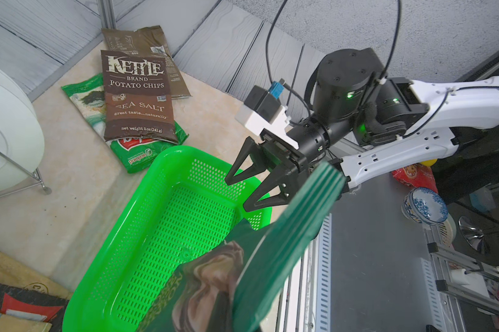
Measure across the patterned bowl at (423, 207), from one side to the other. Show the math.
Actual size ≈ 11.8 cm
Opposite edges: (419, 223), (433, 191)
Size in pixels = sqrt((433 - 419)^2 + (223 - 191)^2) = 35 px
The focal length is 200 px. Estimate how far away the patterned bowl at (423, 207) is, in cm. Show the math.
Depth = focal length * actual size / size in pixels = 200 * 11.8 / 35 = 67.4 cm
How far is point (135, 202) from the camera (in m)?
0.362
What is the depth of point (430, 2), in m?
0.451
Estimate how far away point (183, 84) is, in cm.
63.1
